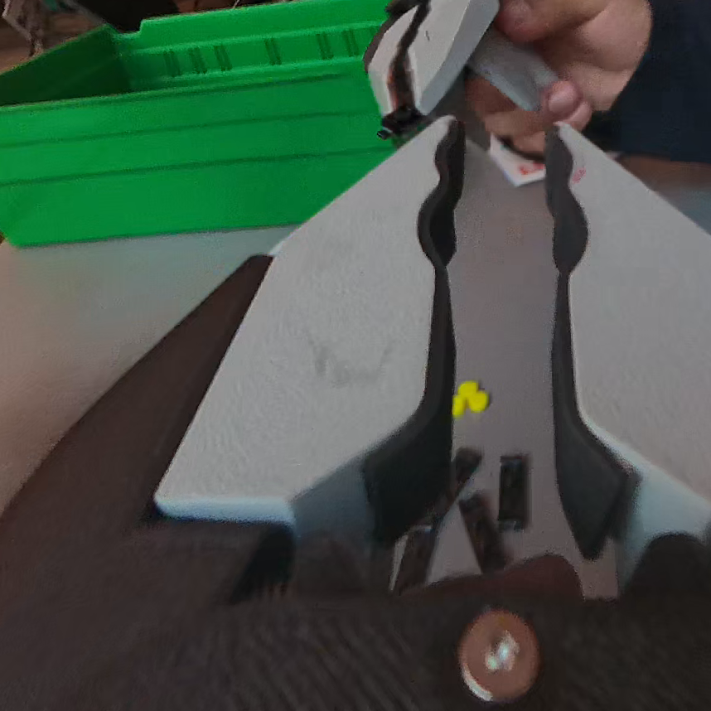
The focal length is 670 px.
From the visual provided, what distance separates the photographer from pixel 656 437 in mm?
69

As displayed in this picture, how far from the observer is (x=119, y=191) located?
1.482 feet

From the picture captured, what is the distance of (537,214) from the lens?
0.38 m

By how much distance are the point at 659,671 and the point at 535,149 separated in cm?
29.2

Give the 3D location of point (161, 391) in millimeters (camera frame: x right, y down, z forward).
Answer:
(-20, 3, 85)

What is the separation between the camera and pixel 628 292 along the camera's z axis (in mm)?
83

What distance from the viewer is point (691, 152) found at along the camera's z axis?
323 millimetres

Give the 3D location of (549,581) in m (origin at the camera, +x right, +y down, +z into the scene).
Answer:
(0.062, 0.067, 0.219)

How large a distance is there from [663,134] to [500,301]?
127 millimetres

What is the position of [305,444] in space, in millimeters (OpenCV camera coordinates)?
(-4, 8, 77)

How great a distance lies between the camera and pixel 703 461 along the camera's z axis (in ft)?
0.22

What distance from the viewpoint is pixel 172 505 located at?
75 millimetres

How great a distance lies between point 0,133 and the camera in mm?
434

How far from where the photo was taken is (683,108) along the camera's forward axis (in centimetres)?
30.3
